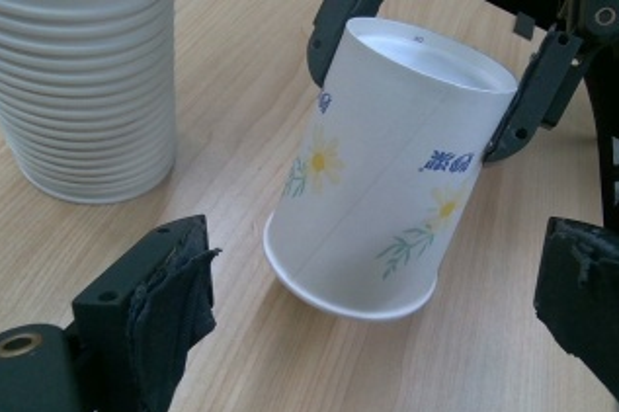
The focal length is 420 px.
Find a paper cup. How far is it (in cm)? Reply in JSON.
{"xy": [416, 94], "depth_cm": 10.5}
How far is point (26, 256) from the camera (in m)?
0.173
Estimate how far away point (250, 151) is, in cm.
23.8
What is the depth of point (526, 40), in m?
0.416
